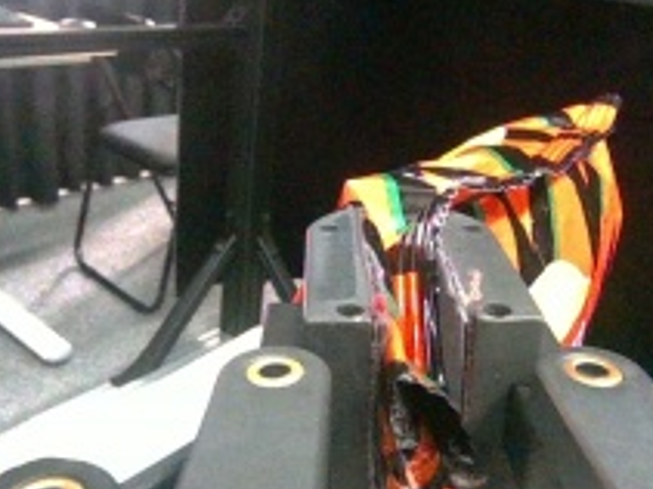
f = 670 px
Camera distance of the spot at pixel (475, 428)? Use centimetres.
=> About 8.3 centimetres
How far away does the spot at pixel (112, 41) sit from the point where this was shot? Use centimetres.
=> About 121.1 centimetres
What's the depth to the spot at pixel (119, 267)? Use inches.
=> About 78.4 inches
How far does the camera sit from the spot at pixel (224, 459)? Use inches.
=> About 2.4 inches
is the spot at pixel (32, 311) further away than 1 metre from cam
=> Yep
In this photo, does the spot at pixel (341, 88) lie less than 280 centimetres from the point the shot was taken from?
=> Yep
